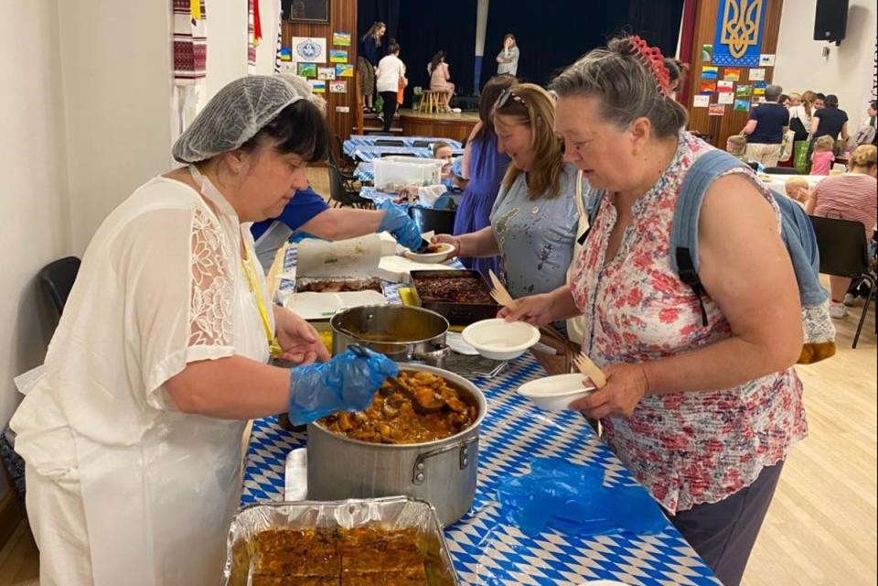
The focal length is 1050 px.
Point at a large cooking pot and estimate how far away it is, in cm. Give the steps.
Position in the image: (400, 462)
Opposite edges: (308, 473), (476, 453)
Apparent span = sqrt((476 - 308)^2 + (473 - 453)^2) = 169 px
Physical span ≈ 29.9 cm
Depth = focal length * physical span / apparent span = 1050 * 29.9 / 169 = 185.8 cm
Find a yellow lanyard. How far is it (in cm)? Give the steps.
Position in the image: (261, 307)
Opposite edges: (247, 254), (276, 357)
Apparent span = sqrt((276 - 247)^2 + (357 - 254)^2) = 107 px
Physical span ≈ 21.8 cm
Depth = focal length * physical span / apparent span = 1050 * 21.8 / 107 = 213.9 cm
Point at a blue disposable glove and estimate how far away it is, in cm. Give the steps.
Position in the image: (337, 385)
Opposite edges: (290, 404), (393, 362)
Apparent span = sqrt((393 - 290)^2 + (404 - 362)^2) = 111 px
Physical span ≈ 19.7 cm
Depth = focal length * physical span / apparent span = 1050 * 19.7 / 111 = 186.4 cm
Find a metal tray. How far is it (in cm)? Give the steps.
Position in the image: (455, 309)
Opposite edges: (412, 280), (496, 315)
Apparent span = sqrt((496 - 412)^2 + (315 - 280)^2) = 91 px
Physical span ≈ 24.1 cm
Depth = focal length * physical span / apparent span = 1050 * 24.1 / 91 = 278.1 cm
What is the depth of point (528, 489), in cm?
208.7
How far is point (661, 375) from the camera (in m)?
2.09
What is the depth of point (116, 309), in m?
1.88
